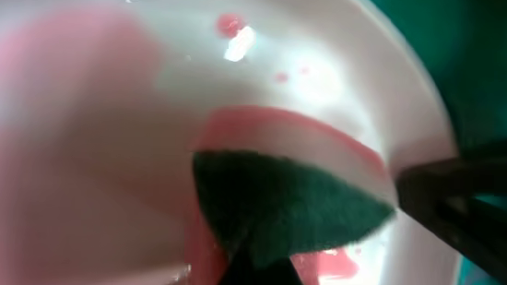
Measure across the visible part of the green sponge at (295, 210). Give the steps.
True span ≈ 7.0 cm
Edge pixels: (201, 207), (391, 214)
Span in pixels = √((391 − 201)² + (214 − 207)²) = 190 px
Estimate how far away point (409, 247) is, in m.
0.12
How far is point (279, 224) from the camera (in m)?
0.10
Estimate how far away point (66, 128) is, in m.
0.09
